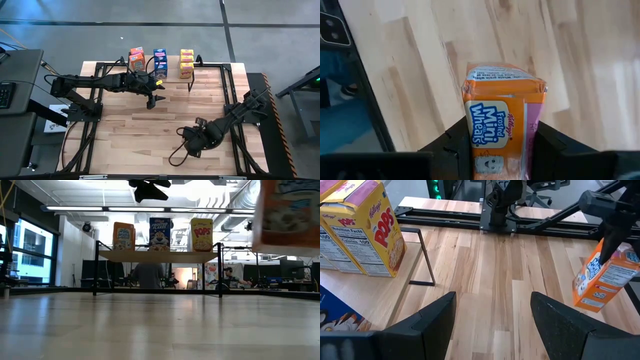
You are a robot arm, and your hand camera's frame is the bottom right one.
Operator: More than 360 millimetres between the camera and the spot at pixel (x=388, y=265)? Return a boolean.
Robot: False
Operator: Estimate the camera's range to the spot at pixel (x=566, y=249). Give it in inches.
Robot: Approx. 21.1 inches.
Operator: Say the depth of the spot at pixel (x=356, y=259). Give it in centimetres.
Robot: Approx. 22.6 centimetres.
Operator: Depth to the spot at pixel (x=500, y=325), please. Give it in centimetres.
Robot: Approx. 37.0 centimetres.
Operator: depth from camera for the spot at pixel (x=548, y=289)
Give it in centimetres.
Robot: Approx. 43.6 centimetres.
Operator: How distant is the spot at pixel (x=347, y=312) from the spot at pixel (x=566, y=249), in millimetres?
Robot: Approx. 574 millimetres.
